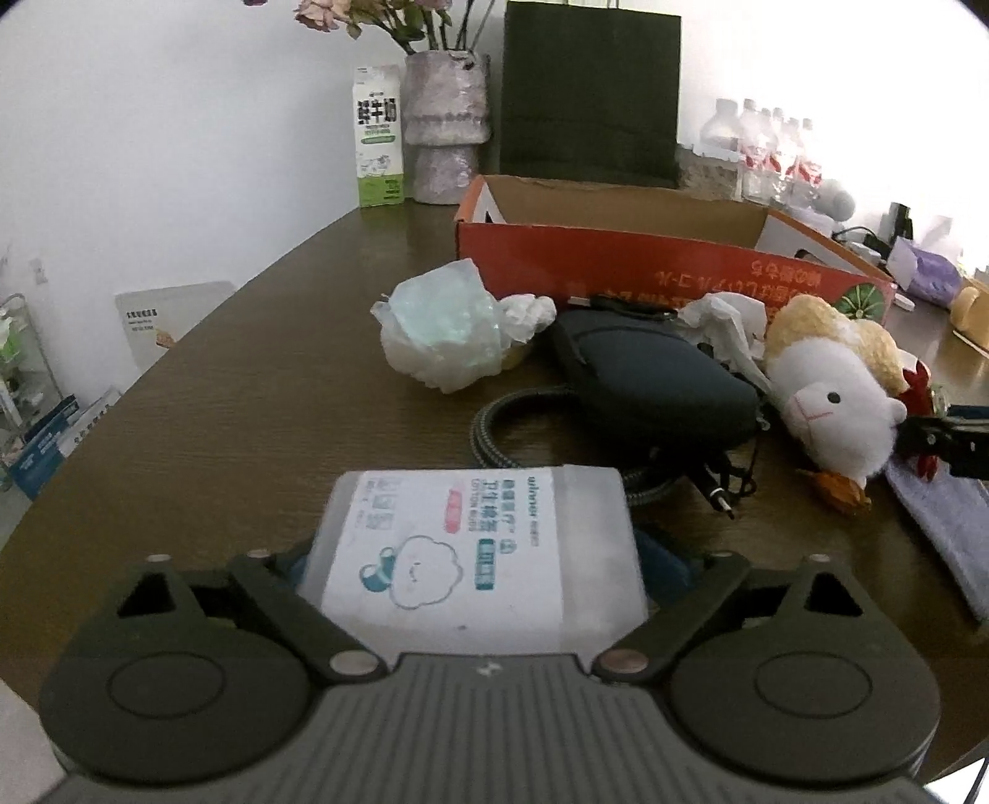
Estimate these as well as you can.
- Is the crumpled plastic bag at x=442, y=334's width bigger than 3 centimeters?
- yes
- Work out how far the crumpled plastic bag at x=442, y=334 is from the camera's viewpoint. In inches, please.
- 7.8 inches
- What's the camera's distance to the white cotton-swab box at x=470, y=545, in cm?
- 10.7 centimeters
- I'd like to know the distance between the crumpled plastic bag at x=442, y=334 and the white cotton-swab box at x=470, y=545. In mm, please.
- 114 millimeters
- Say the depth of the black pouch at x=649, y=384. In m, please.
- 0.154 meters
